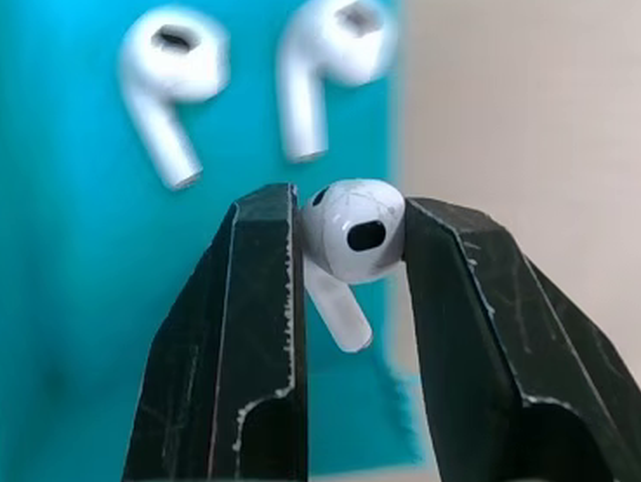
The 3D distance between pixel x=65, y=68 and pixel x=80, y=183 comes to 20 millimeters.
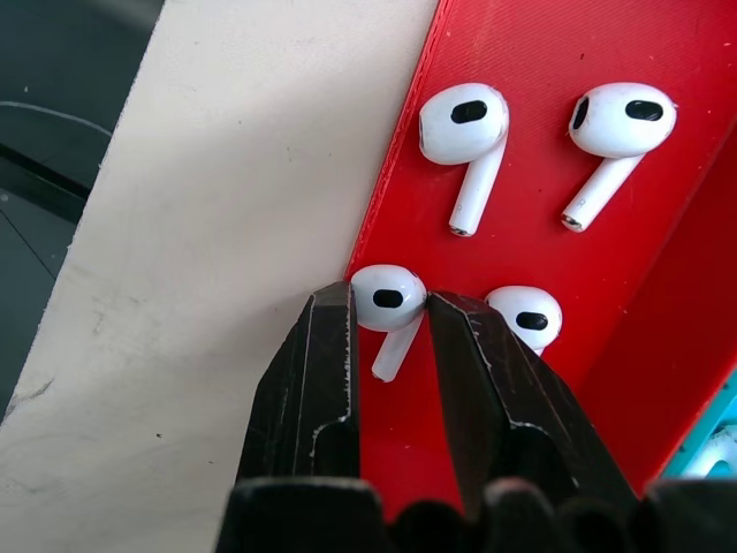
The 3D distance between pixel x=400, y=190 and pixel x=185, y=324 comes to 63 millimeters.
